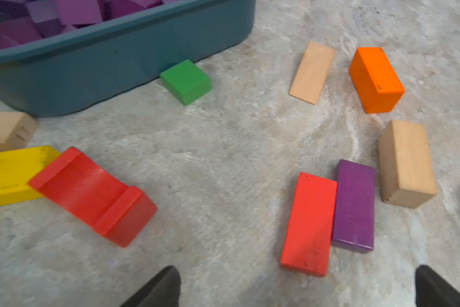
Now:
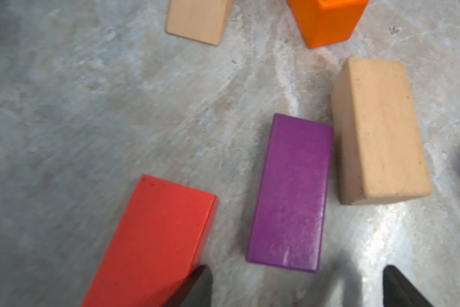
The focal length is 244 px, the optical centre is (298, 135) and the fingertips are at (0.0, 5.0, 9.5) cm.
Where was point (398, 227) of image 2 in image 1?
[417, 222]
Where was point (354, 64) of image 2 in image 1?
[395, 122]
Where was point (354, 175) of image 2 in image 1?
[392, 178]
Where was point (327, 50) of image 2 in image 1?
[377, 115]
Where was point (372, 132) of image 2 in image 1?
[404, 157]
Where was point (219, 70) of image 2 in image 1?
[315, 117]
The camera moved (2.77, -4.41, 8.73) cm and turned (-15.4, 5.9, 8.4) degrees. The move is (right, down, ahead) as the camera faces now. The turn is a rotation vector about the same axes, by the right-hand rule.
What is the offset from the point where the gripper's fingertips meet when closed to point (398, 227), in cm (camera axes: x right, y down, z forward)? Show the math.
In image 1: (417, 222)
Lens distortion: small
With the camera's turn undone = (417, 222) rotated by (15.4, -5.9, -8.4) degrees = (388, 136)
Shift in y = 136 - 227 = -91 px
Pixels from centre = 136 - 135 = 1 px
Depth = (focal length * move down - pixels from centre * move ahead) / shift = (244 * (-4.41) - 1 * 8.73) / (-91) = (-1076.04 - 8.73) / (-91) = -1084.77 / (-91) = 11.9 cm
Right of the camera: about 4.9 cm
Down from the camera: about 4.2 cm
Offset = (right, down, depth) - fingertips = (4.9, 4.2, 11.9) - (0.0, 5.0, 9.5) = (4.9, -0.8, 2.4) cm
Between the fingers? no
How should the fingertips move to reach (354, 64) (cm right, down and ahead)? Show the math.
In image 1: (395, 122)
Lens distortion: small, but non-square pixels can throw off triangulation
Depth: about 10.9 cm
Right of the camera: about 2.5 cm
Down from the camera: about -3.0 cm
Offset = (right, down, depth) - fingertips = (2.5, -3.0, 10.9) - (0.0, 5.0, 9.5) = (2.5, -8.0, 1.4) cm
Between the fingers? no
